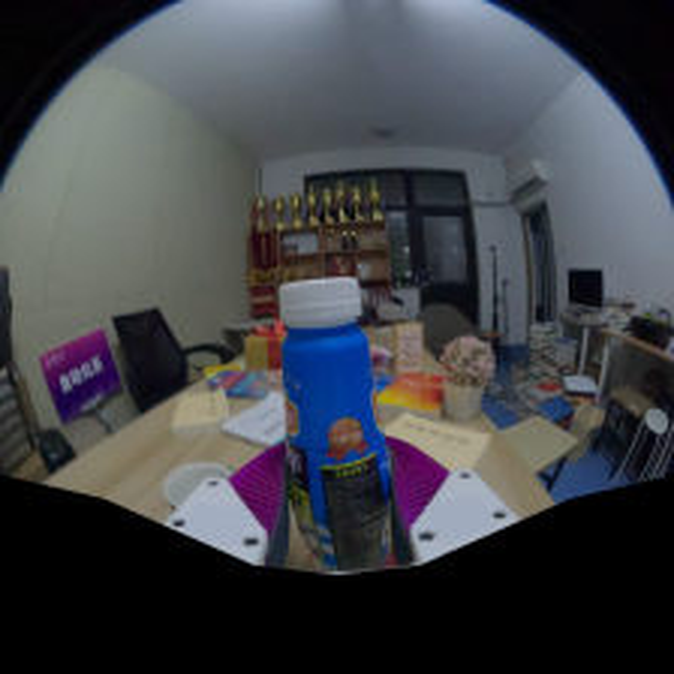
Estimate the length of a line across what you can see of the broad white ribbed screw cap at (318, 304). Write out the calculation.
True span ~ 1.8 cm
Edges: (318, 278), (318, 326)
Apparent span = 326 - 278 = 48 px
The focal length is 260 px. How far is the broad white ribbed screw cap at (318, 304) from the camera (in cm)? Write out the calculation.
Depth = focal length * true span / apparent span = 260 * 1.8 / 48 = 9.8 cm
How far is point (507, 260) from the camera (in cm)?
308.8
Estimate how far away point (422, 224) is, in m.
3.200
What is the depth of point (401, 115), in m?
2.128
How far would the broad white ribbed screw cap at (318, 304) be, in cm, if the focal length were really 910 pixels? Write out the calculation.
Depth = focal length * true span / apparent span = 910 * 1.8 / 48 = 34.1 cm
